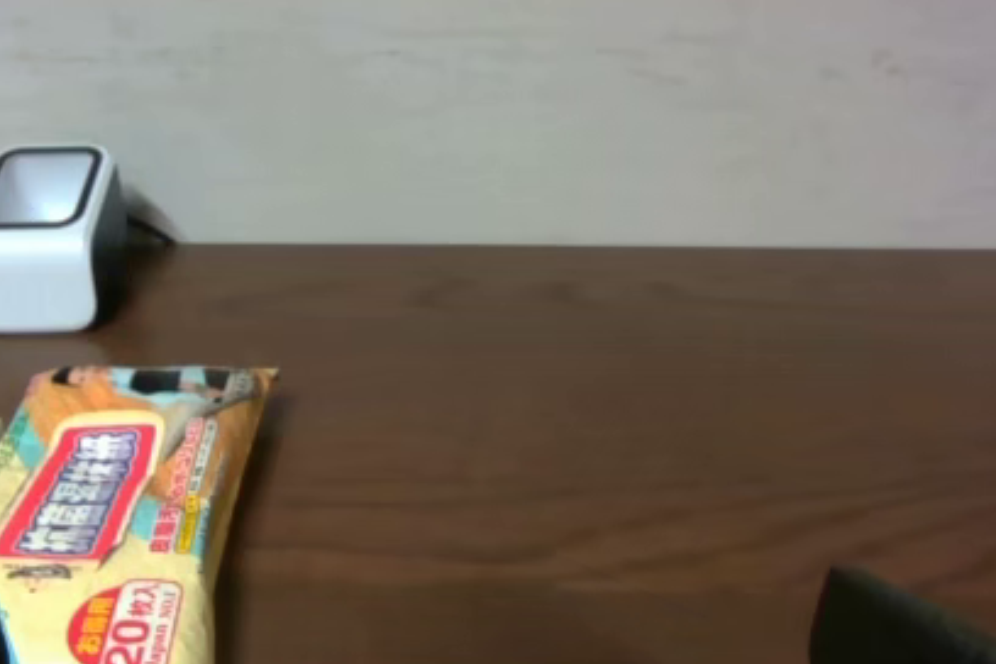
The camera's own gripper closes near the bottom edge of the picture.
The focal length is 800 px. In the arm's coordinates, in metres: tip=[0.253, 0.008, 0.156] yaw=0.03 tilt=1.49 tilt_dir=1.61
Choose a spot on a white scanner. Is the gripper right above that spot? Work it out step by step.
White scanner: at (35, 235)
Spot straight below the gripper: below the picture
Gap right in the picture ≈ -0.221 m
Gap up in the picture ≈ 0.383 m
Picture right, in the arm's axes = (cos(yaw), sin(yaw)) = (cos(0.03), sin(0.03)) = (1.000, 0.030)
Picture up, in the arm's axes = (-sin(yaw), cos(yaw)) = (-0.030, 1.000)
Move = gap right · picture right + gap up · picture up = -0.221 · (1.000, 0.030) + 0.383 · (-0.030, 1.000) = (-0.232, 0.376) m
Goal = tip + move = (0.253, 0.008) + (-0.232, 0.376) = (0.021, 0.384) m
Distance to move = √((-0.232)² + 0.376²) = 0.442 m
Lined up (within 0.02 m)? 0.442 ≥ 0.02, so no
